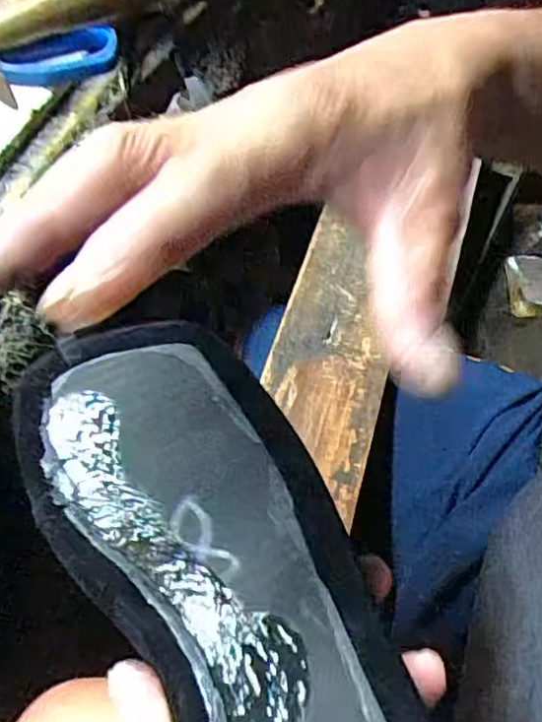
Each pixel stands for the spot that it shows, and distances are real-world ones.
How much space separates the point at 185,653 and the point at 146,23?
0.399 meters

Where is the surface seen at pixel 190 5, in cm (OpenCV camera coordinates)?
(-5.3, -23.7, 45.2)

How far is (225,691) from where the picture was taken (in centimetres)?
19.5

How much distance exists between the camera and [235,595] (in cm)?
21.7

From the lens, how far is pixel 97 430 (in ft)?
0.881

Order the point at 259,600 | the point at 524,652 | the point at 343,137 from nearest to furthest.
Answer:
the point at 343,137 < the point at 259,600 < the point at 524,652

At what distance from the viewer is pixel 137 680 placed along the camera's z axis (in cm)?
20.6

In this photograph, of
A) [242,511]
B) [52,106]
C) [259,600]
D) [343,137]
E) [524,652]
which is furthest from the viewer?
[52,106]

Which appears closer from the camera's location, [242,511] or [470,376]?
[242,511]

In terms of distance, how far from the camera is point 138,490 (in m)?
0.252

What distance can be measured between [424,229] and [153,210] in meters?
0.083

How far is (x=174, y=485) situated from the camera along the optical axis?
25.3cm

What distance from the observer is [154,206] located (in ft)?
0.552

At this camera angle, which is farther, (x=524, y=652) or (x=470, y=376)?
(x=470, y=376)

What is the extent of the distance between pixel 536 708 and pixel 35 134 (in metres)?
0.394

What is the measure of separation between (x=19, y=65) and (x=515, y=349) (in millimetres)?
743

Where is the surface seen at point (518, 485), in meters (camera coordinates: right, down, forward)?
(0.166, 0.083, 0.422)

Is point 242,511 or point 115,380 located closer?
point 242,511

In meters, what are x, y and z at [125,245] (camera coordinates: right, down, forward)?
(-0.035, -0.028, 0.162)

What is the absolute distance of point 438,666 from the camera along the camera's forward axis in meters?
0.208

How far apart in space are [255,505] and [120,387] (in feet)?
0.269

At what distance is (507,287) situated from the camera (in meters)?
0.912

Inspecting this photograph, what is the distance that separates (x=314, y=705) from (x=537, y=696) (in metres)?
0.127
